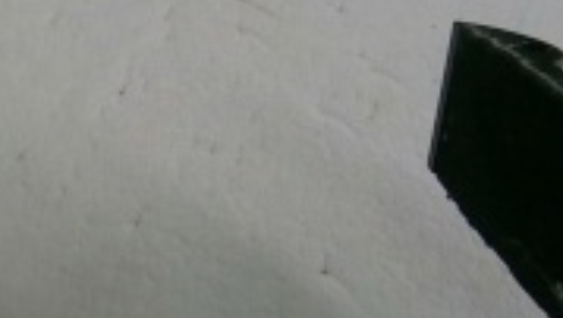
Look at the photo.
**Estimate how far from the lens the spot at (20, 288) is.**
12.2 cm

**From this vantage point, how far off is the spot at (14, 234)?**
12.7 cm

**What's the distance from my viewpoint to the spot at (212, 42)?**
16.5 cm

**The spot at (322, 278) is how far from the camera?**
13.7 cm

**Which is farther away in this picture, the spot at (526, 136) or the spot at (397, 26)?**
the spot at (397, 26)

